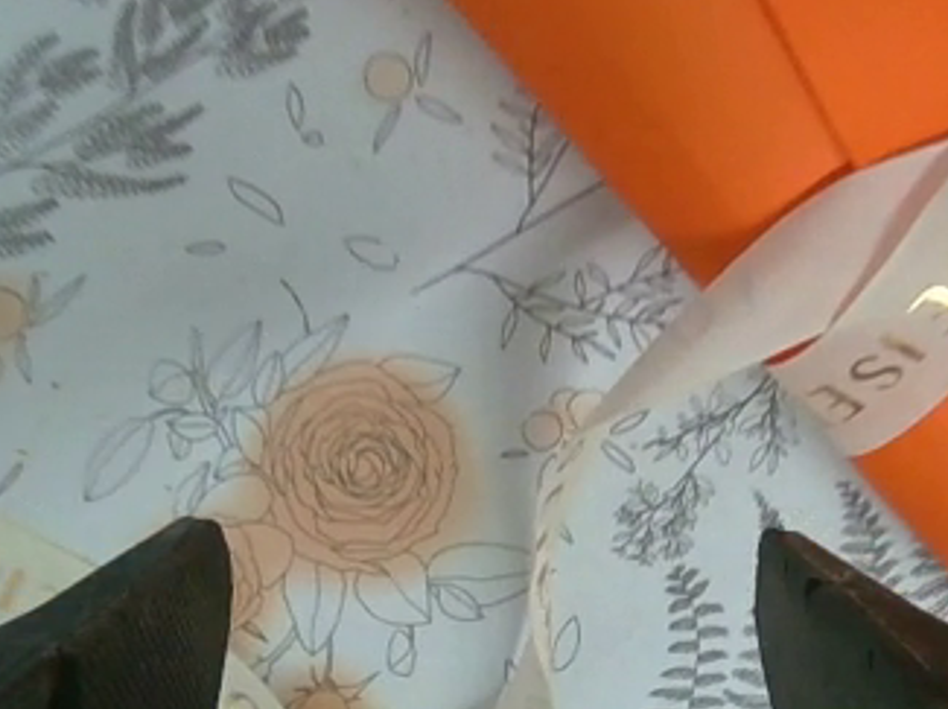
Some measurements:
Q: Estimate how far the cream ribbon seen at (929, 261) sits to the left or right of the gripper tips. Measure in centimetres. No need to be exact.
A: right 7cm
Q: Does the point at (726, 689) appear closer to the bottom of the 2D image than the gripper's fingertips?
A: yes
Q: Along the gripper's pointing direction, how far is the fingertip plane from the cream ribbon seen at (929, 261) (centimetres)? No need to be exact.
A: 6cm
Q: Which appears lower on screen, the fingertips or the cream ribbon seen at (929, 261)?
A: the fingertips
